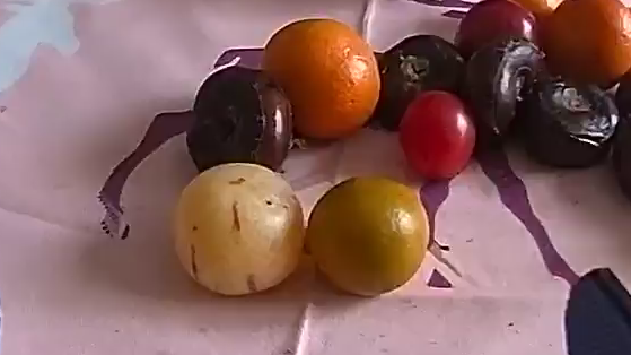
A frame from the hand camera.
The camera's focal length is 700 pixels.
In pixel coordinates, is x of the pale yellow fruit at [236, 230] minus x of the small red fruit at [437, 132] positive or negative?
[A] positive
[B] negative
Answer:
B
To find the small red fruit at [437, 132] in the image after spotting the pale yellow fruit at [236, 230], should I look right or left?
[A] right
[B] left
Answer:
A
